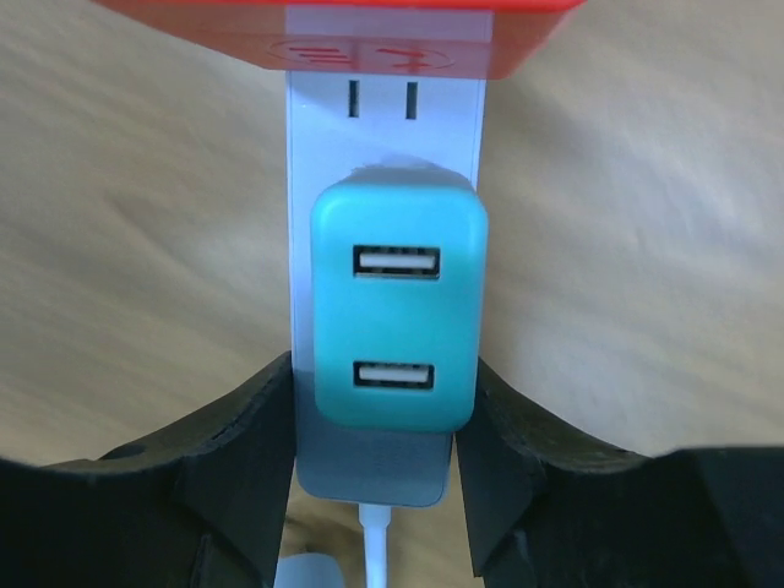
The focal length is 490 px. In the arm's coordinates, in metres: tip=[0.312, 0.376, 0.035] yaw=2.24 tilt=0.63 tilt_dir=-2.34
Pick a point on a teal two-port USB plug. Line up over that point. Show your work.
Teal two-port USB plug: pixel (395, 306)
Where the gripper would land: (377, 360)
Gap right in the image ~ 0.011 m
Gap up in the image ~ 0.031 m
Image right, in the arm's axes = (cos(yaw), sin(yaw)) = (cos(2.24), sin(2.24)) = (-0.620, 0.784)
Image up, in the arm's axes = (-sin(yaw), cos(yaw)) = (-0.784, -0.620)
Move = gap right * image right + gap up * image up = 0.011 * (-0.620, 0.784) + 0.031 * (-0.784, -0.620) = (-0.031, -0.011) m
New position = tip + move = (0.312, 0.376) + (-0.031, -0.011) = (0.281, 0.365) m
Distance to move = sqrt((-0.031)**2 + (-0.011)**2) = 0.033 m
Already lined up (within 0.02 m)? 0.033 >= 0.02, so no
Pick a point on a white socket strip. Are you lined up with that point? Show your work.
White socket strip: pixel (380, 116)
Where the gripper would land: (377, 360)
Gap right in the image ~ 0.005 m
Gap up in the image ~ 0.067 m
Image right, in the arm's axes = (cos(yaw), sin(yaw)) = (cos(2.24), sin(2.24)) = (-0.620, 0.784)
Image up, in the arm's axes = (-sin(yaw), cos(yaw)) = (-0.784, -0.620)
Move = gap right * image right + gap up * image up = 0.005 * (-0.620, 0.784) + 0.067 * (-0.784, -0.620) = (-0.056, -0.038) m
New position = tip + move = (0.312, 0.376) + (-0.056, -0.038) = (0.256, 0.338) m
Distance to move = sqrt((-0.056)**2 + (-0.038)**2) = 0.068 m
Lined up (within 0.02 m)? 0.068 >= 0.02, so no
